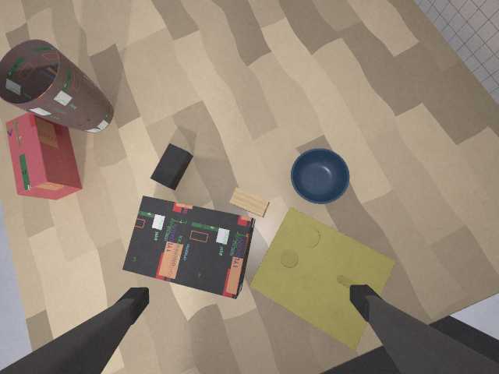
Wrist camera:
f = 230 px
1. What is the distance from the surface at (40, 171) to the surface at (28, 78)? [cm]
14.1cm
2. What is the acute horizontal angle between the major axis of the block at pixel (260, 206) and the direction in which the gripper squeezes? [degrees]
24°
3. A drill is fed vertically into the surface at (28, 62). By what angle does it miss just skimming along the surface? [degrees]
2°
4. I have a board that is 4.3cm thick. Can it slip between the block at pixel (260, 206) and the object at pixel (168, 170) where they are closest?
yep
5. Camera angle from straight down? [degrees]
13°
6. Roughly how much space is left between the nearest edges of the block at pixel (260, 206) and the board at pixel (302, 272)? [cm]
2.7cm
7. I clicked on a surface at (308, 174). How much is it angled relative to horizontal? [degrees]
2°
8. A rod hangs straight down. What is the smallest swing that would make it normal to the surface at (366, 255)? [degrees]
0°
